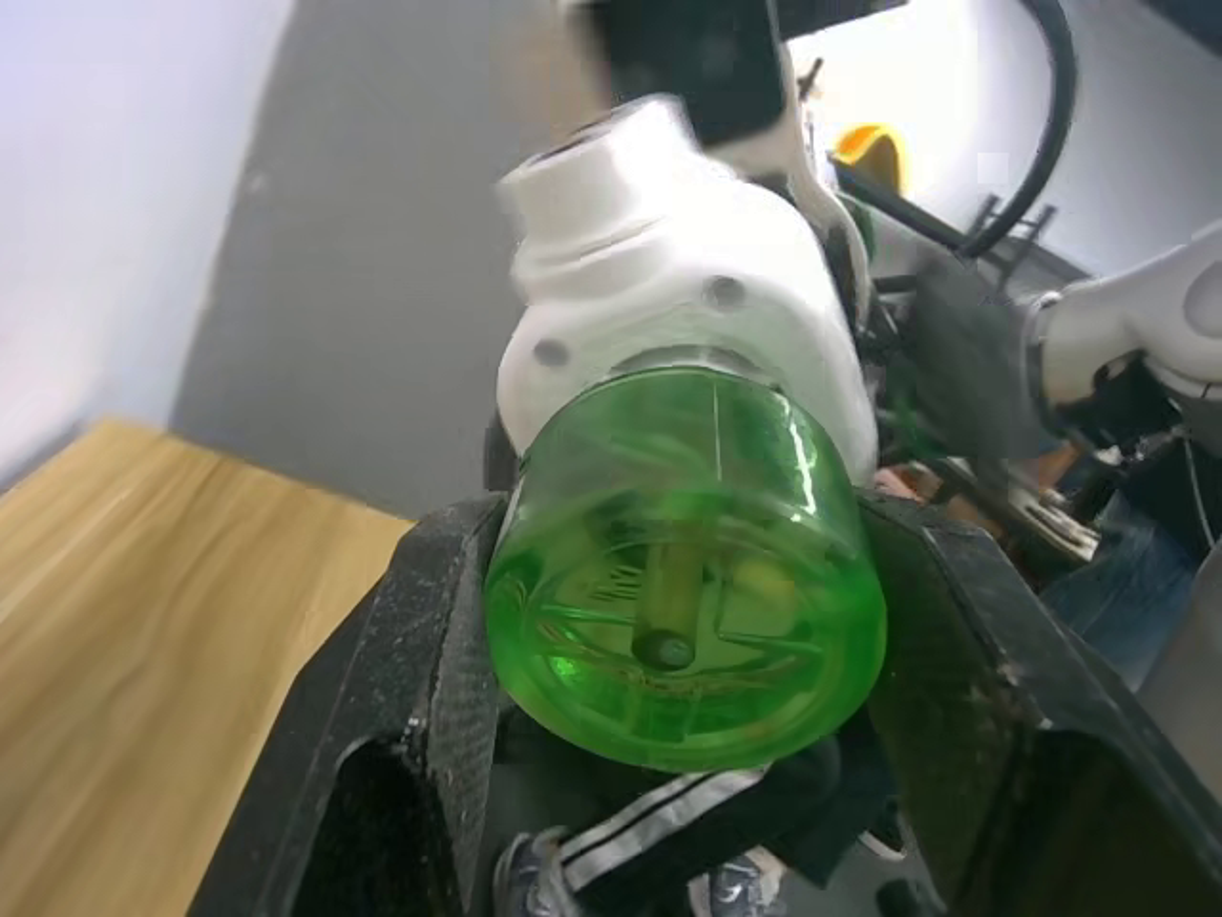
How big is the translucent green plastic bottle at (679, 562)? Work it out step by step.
True size ≈ 5.0 cm
Edges: (658, 369), (702, 768)
Size in pixels = √((702 - 658)² + (768 - 369)²) = 401 px
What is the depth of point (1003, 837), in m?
0.063
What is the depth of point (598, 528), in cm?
7.7
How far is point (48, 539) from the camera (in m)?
0.420
